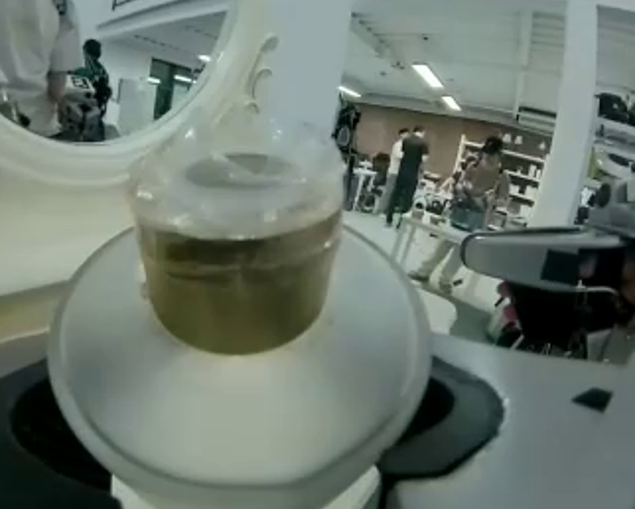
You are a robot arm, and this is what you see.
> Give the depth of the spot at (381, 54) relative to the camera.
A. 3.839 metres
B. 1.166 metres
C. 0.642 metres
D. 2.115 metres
A
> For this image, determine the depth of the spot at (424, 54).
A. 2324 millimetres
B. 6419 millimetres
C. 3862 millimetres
C
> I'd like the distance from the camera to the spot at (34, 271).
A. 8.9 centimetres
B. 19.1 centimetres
B
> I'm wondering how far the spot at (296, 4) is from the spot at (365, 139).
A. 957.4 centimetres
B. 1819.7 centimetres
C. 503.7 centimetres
C
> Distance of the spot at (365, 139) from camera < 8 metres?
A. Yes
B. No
A
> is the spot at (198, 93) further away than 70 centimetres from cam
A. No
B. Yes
A
